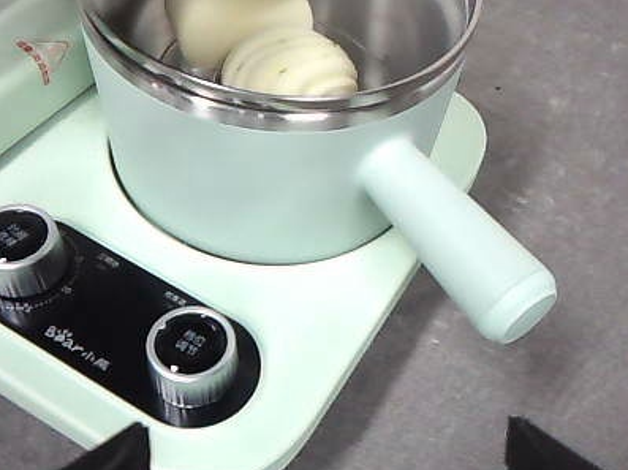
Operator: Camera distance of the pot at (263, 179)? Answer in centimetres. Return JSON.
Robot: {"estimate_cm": 26.4}
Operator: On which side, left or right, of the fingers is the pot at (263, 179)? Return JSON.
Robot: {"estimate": "left"}
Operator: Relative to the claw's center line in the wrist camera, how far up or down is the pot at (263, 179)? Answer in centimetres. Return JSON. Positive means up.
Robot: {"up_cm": 0.9}
